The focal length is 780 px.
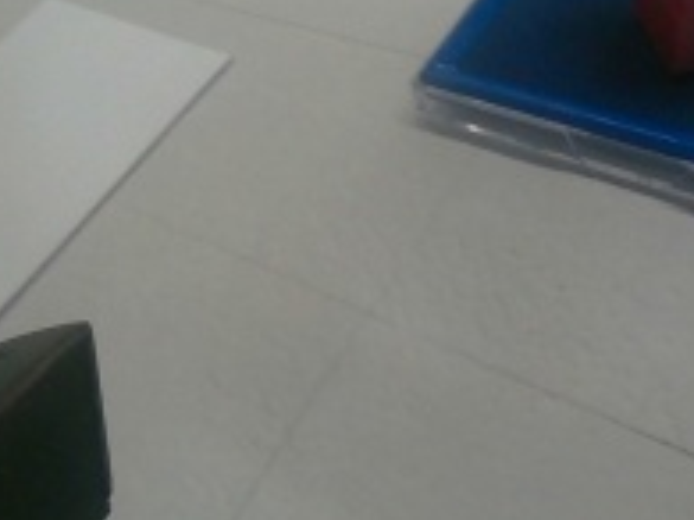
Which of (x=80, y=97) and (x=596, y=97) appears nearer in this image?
(x=596, y=97)

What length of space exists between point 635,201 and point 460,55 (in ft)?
0.226

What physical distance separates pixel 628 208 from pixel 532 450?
7.5 centimetres

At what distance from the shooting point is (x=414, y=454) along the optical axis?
18.5cm

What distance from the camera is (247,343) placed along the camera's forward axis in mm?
216

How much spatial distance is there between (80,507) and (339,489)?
108 mm

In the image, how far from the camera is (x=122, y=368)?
22.3 centimetres

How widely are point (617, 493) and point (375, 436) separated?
0.059 metres

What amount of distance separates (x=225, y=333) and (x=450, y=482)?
7.8 centimetres

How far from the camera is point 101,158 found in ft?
0.898

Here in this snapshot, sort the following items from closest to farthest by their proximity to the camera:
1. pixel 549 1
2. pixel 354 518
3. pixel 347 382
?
pixel 354 518
pixel 347 382
pixel 549 1

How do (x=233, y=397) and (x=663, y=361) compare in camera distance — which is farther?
(x=233, y=397)

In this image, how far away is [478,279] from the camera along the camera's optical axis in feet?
0.683

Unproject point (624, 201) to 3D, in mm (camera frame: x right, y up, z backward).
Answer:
(77, 16, -210)

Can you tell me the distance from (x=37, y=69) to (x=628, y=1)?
220 mm

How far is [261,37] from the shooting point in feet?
0.949

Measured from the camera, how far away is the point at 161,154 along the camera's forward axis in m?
0.267

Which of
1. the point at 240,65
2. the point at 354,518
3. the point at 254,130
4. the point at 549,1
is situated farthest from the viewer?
the point at 240,65

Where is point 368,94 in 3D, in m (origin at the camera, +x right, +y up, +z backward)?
(0.008, 0.054, -0.259)

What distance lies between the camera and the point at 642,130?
200mm

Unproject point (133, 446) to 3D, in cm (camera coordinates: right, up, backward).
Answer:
(-5.6, -5.0, -20.7)

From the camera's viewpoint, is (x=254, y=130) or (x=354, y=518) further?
(x=254, y=130)

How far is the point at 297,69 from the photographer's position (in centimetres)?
27.4
